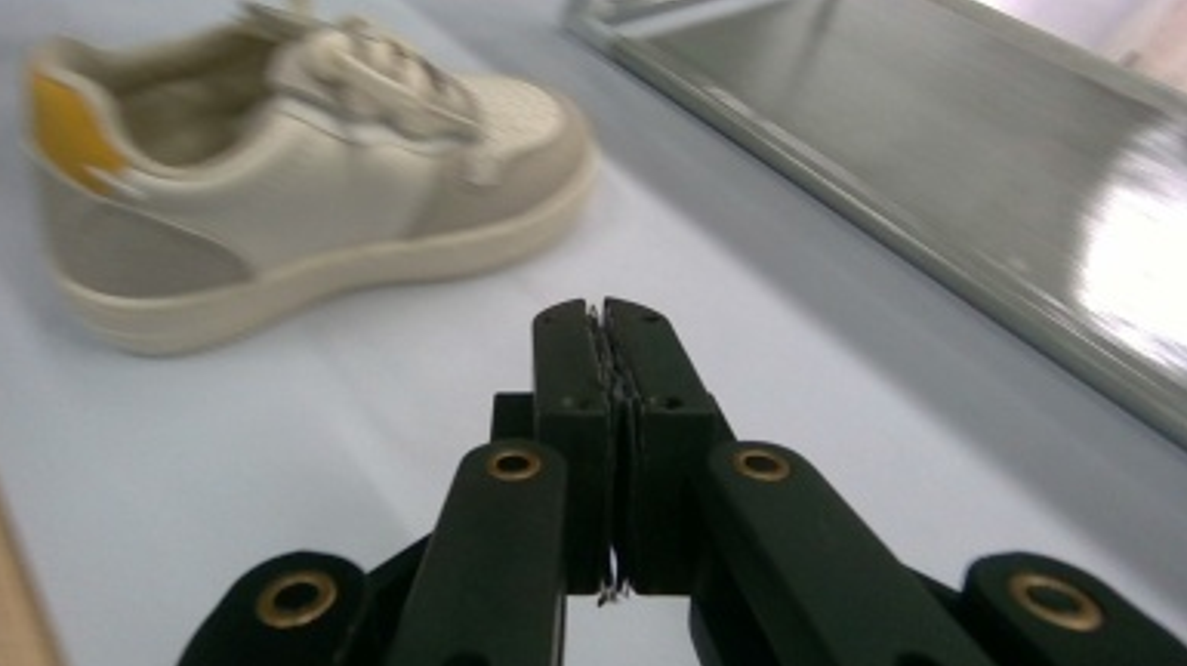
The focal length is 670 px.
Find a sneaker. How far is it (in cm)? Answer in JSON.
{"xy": [279, 171], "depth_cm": 15.1}
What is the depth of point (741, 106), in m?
0.298
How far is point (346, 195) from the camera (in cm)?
16.7
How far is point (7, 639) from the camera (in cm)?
13.6
